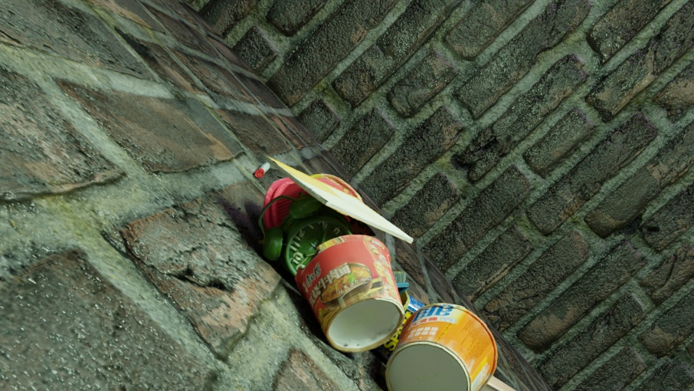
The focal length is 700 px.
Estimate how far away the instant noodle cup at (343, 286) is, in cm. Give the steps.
Endpoints: (324, 241), (382, 345)
Real size ≈ 16.0 cm
Size in the image = √((382 − 324)² + (345 − 241)²) = 119 px
Depth = focal length × real size / size in the image = 700 × 16.0 / 119 = 94.1 cm
